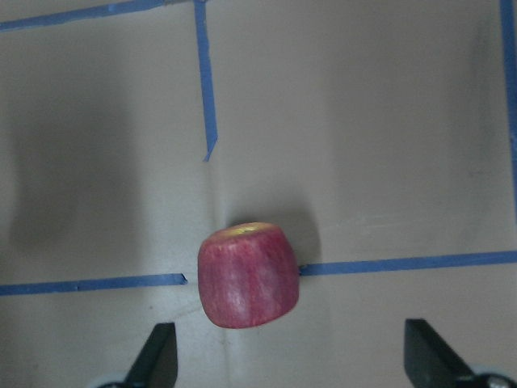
Input: Does the apple @ x=249, y=276 fit in 0.1 m of space side to side? Write 1 for yes and 0 for no.
Output: 1
